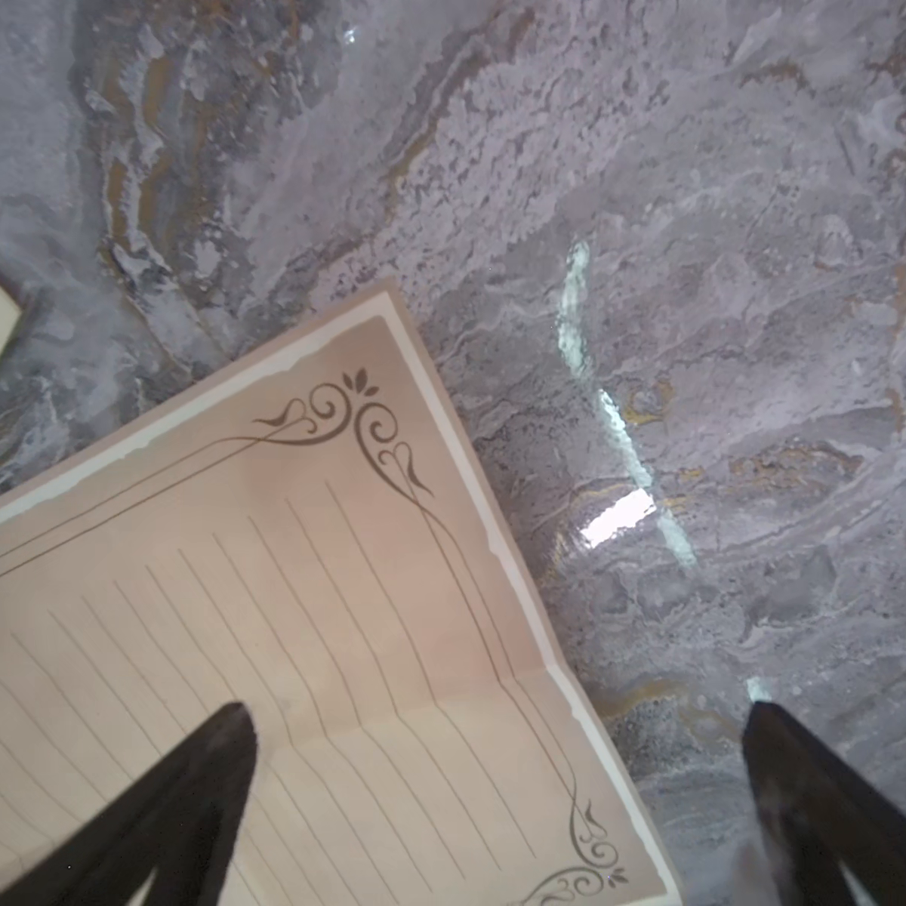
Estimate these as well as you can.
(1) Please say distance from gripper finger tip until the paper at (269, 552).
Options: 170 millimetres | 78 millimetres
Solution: 78 millimetres
